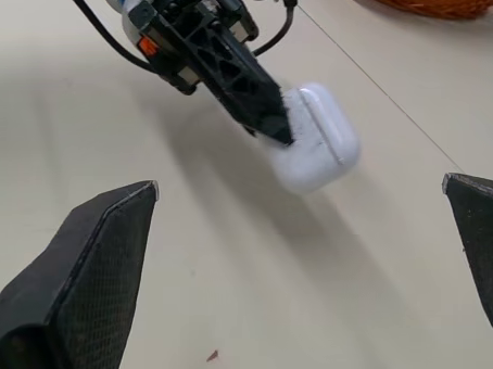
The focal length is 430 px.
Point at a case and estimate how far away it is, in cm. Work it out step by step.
Pixel: (315, 138)
Edge pixels: (283, 102), (332, 180)
Apparent size = sqrt((332 - 283)^2 + (180 - 102)^2) = 92 px
Physical size: about 4.7 cm
Distance = focal length * physical size / apparent size = 430 * 4.7 / 92 = 22.0 cm
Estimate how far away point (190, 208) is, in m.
0.261
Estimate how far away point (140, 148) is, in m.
0.295
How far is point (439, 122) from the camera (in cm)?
36.6
